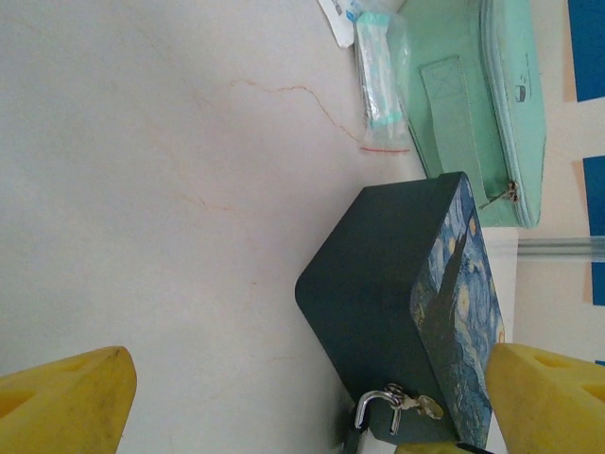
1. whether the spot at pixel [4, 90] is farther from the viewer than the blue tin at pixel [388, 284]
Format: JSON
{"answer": false}
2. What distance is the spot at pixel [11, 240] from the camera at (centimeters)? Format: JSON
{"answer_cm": 12}
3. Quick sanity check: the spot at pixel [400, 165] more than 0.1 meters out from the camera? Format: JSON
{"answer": true}
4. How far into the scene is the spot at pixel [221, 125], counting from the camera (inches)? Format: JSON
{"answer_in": 7}
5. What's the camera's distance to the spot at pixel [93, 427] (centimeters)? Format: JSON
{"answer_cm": 8}
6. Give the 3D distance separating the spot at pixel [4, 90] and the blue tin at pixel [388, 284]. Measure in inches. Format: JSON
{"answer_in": 7}
